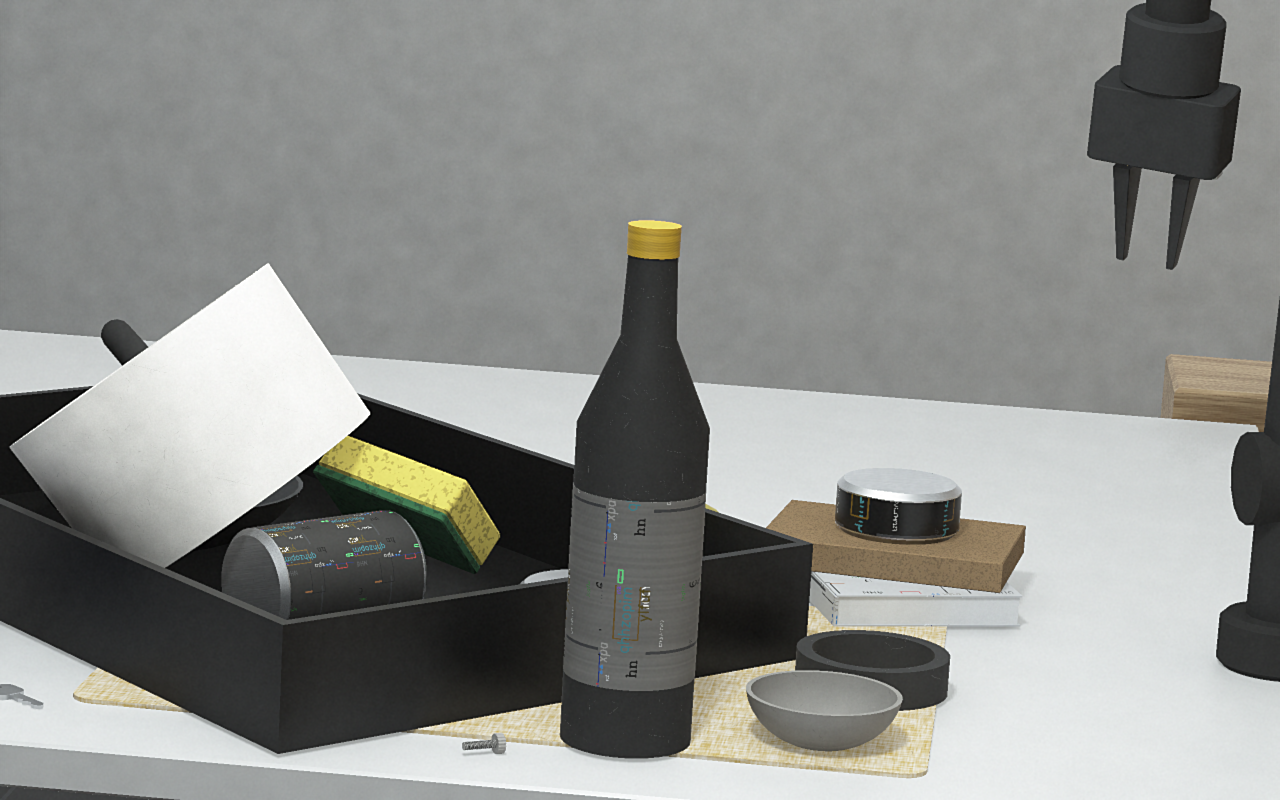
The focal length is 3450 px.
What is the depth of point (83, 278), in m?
5.611
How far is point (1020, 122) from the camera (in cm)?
551.5
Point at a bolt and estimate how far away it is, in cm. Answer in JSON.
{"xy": [493, 743], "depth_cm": 196.2}
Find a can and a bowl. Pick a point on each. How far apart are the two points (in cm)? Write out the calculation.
Can: pixel (898, 506), depth ≈ 231.3 cm
Bowl: pixel (823, 708), depth ≈ 204.6 cm
Offset in the image plane ≈ 12.9 cm
Depth offset = 231.3 - 204.6 = 26.7 cm
Distance = sqrt(offset in the image plane^2 + depth offset^2) = sqrt(12.9^2 + 26.7^2) = 29.7 cm
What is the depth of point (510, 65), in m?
5.521
